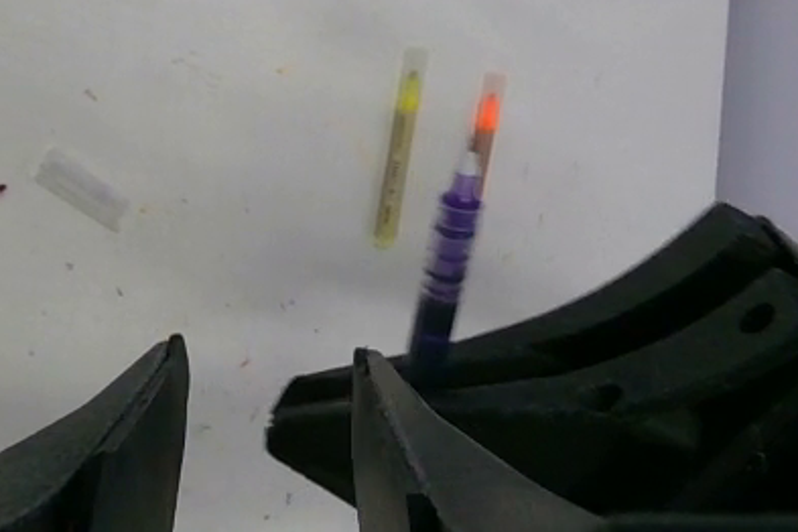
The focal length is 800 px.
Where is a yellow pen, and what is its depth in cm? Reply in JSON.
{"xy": [415, 59], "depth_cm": 47.6}
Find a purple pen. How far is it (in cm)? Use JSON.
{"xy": [459, 202], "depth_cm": 16.4}
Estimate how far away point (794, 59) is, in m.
0.74
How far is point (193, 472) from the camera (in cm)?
38.2
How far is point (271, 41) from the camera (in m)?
0.41
